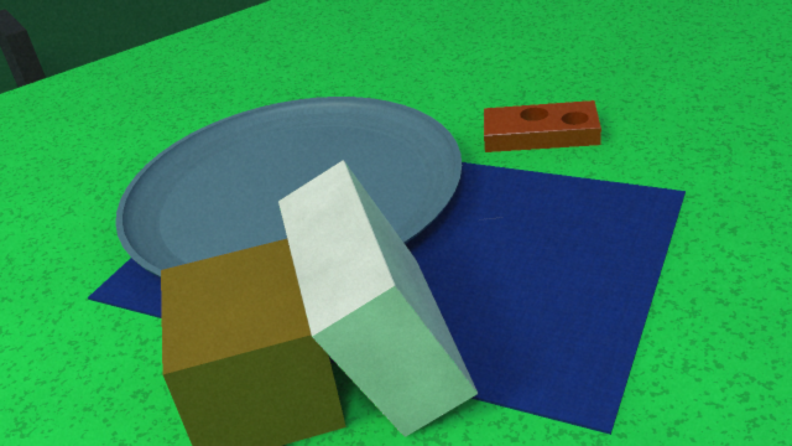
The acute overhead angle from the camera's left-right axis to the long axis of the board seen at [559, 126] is 5 degrees.
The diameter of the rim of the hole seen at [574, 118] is 0.021 meters.
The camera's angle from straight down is 55 degrees.
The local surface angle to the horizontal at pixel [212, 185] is 0 degrees.
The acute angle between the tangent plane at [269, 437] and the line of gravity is 0 degrees.
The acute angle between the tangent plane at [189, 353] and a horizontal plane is 0 degrees.
